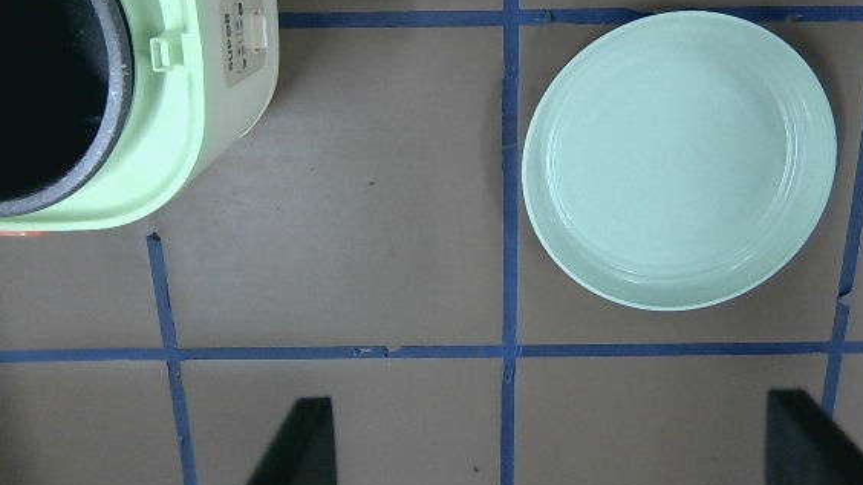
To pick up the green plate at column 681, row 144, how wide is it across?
200 millimeters
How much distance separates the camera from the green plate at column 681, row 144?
463 millimeters
